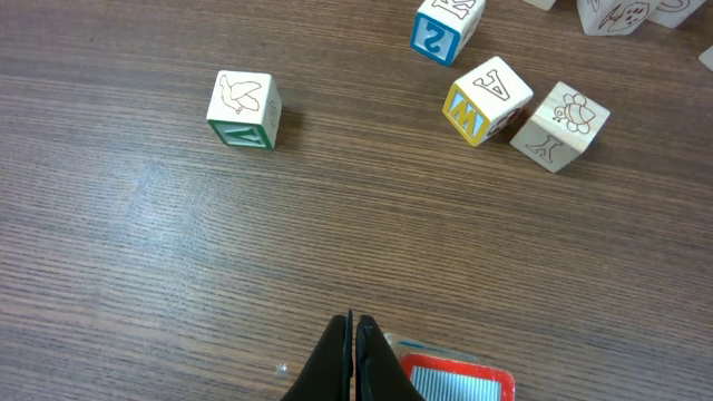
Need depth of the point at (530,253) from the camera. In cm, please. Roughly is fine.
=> About 19 cm
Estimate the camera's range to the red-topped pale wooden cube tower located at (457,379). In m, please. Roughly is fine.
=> About 0.09 m
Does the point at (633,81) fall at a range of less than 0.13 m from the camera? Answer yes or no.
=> No
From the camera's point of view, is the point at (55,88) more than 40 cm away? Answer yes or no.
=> No
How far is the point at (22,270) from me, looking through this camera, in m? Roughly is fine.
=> About 0.19 m
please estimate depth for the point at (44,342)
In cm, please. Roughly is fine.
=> About 18 cm
